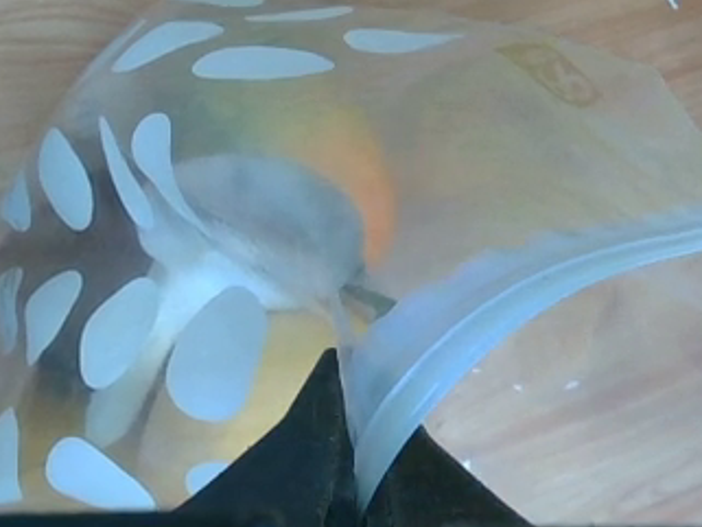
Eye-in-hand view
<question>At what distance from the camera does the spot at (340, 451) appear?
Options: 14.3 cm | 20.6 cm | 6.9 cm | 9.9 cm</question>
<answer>9.9 cm</answer>
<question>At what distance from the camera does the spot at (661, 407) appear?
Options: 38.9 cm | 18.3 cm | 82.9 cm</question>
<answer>38.9 cm</answer>
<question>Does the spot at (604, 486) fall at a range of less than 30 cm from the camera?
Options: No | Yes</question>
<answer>No</answer>
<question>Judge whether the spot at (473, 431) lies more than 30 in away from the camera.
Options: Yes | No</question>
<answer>No</answer>
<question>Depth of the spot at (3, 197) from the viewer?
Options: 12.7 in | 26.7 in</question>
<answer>12.7 in</answer>
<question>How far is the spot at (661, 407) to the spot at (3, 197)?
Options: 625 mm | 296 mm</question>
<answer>296 mm</answer>
